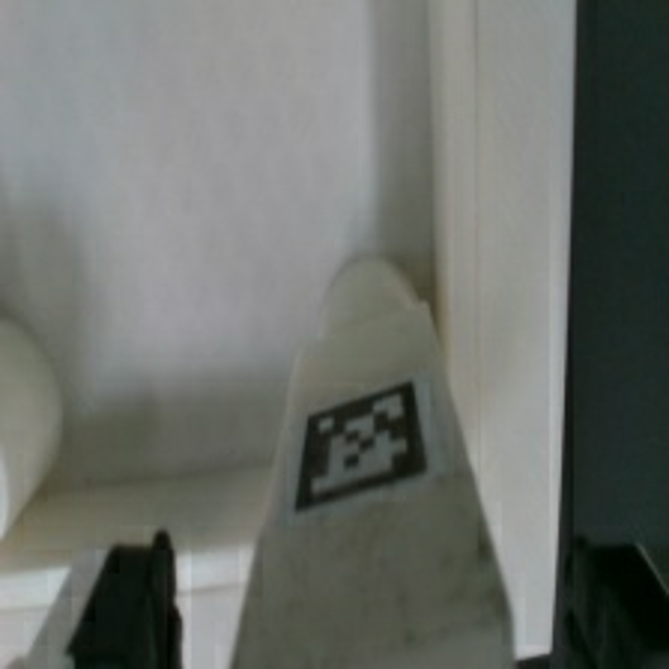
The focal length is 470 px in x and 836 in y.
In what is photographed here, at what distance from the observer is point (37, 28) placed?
12.7 centimetres

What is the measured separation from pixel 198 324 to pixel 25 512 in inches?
2.11

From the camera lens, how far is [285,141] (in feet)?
0.431

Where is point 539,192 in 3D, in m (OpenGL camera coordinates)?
(0.046, 0.018, -0.110)

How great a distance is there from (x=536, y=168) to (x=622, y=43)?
0.042 m

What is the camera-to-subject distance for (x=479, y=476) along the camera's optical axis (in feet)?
0.404

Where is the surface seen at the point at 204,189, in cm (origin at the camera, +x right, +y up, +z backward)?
(-3.8, 2.2, -13.5)

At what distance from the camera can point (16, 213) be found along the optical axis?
137 millimetres

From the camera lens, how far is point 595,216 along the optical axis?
135 mm

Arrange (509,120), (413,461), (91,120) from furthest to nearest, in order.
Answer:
(91,120) > (509,120) > (413,461)

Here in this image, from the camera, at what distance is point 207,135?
13.2cm

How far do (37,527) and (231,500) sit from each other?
0.050 metres

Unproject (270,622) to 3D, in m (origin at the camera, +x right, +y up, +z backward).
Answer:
(-0.010, -0.025, -0.071)

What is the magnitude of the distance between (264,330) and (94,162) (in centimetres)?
5.4

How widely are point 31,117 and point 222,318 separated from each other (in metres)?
0.060

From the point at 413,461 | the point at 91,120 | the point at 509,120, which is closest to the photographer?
the point at 413,461

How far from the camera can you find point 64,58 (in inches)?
5.05

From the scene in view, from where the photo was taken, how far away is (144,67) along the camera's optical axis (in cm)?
12.8

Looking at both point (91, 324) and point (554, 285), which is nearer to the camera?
point (554, 285)

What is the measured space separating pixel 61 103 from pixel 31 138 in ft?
0.037

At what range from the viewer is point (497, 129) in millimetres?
108

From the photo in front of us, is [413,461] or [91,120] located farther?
[91,120]

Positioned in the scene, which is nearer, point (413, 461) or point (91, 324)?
point (413, 461)
